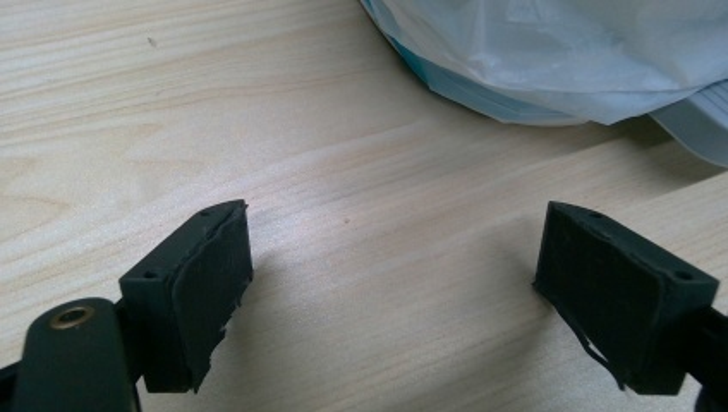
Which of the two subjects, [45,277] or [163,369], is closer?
[163,369]

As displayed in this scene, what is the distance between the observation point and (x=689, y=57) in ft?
0.413

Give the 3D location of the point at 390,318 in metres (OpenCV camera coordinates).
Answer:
(0.009, 0.040, 0.131)

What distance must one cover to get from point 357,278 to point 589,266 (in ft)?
0.249

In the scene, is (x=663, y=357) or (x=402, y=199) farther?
(x=402, y=199)

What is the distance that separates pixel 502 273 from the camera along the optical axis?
0.460ft

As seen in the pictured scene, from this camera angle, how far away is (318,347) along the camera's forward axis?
0.415 ft

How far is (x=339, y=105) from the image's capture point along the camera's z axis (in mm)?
169

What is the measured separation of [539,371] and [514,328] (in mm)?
16

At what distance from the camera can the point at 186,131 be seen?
0.523 feet

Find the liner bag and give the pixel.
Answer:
[552, 52]

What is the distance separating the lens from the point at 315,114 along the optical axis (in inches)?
6.57

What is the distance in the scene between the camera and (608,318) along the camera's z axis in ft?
0.264

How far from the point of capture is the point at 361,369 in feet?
0.406

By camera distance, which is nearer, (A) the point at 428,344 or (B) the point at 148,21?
(A) the point at 428,344

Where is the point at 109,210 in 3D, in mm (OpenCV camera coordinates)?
(-97, 1, 141)

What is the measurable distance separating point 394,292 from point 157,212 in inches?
3.73

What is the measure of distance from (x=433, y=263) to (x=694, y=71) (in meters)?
0.112
